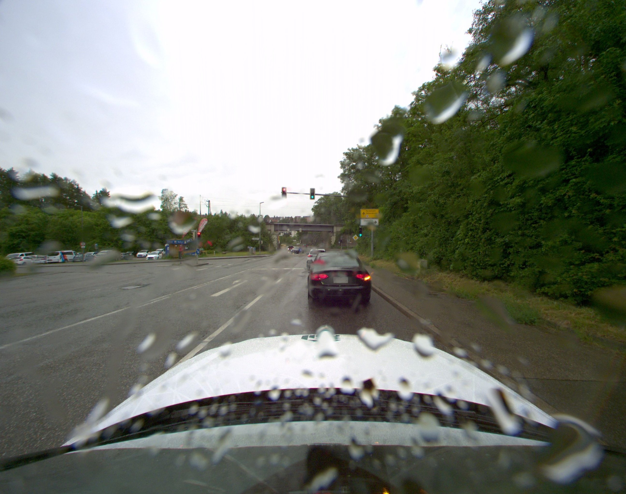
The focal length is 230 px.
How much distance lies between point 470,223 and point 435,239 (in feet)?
8.25

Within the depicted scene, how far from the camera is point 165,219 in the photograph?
6076 cm

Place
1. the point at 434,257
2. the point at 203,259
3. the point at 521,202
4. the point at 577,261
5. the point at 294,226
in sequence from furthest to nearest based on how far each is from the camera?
the point at 294,226, the point at 203,259, the point at 434,257, the point at 521,202, the point at 577,261

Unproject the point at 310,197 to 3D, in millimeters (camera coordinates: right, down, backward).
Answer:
(-630, -4137, -20248)

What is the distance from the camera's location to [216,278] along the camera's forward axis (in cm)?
1204

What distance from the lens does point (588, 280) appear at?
4.39 metres

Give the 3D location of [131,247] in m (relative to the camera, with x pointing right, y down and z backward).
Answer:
(-41.09, 0.51, -51.85)

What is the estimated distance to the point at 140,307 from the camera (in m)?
6.24

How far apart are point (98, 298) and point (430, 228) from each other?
1317 centimetres

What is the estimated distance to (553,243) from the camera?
196 inches

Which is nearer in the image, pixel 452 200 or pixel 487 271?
pixel 487 271

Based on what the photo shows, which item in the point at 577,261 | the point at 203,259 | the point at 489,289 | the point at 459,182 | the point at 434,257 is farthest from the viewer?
the point at 203,259

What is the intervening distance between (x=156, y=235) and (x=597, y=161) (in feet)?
215

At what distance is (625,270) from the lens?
393cm

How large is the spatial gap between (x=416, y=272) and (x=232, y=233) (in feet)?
199

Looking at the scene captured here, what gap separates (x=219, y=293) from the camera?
25.9 ft

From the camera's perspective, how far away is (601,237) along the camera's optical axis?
14.2 feet

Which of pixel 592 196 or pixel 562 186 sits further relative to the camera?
pixel 562 186

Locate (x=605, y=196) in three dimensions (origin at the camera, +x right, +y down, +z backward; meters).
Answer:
(5.17, -0.86, -4.21)

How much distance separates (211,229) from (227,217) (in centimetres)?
1127

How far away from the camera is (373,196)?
30.6 metres

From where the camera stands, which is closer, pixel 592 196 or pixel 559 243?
pixel 592 196

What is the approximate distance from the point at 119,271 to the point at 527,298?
2447cm
